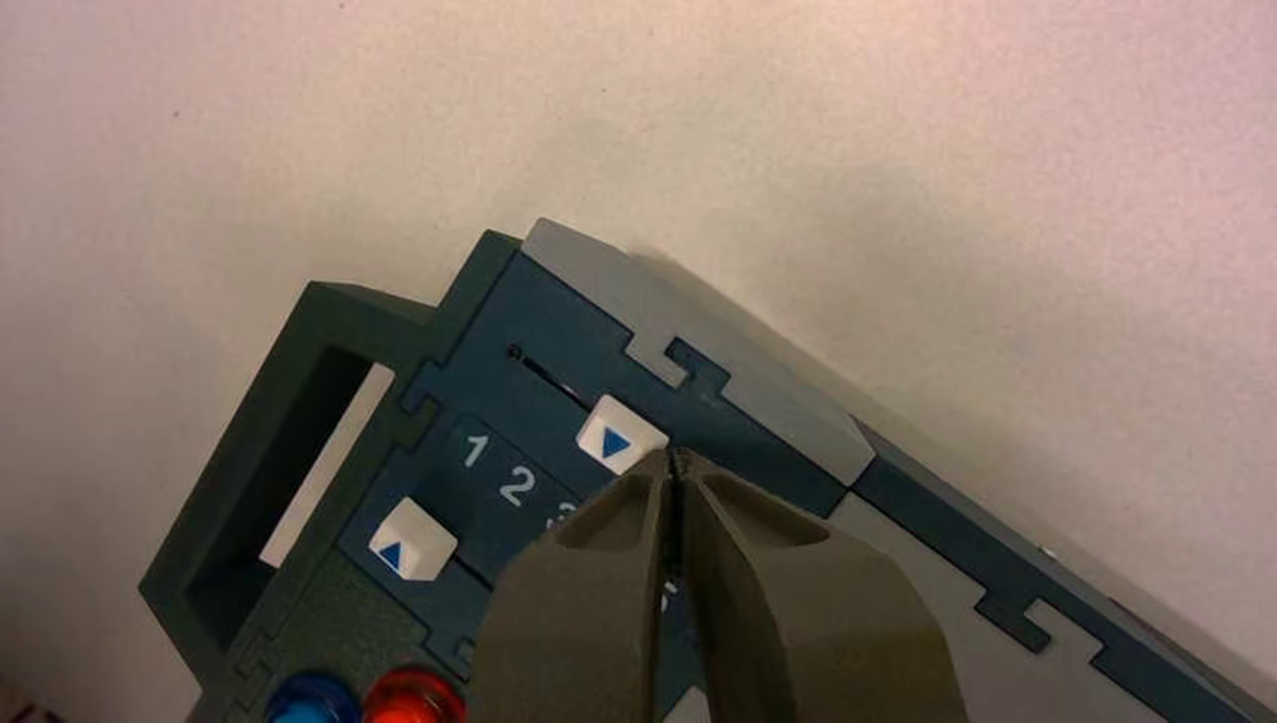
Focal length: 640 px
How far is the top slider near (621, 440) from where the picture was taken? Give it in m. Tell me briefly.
0.157 m, roughly.

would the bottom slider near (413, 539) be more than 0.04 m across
No.

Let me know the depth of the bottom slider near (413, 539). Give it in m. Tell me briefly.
I'd say 0.160 m.

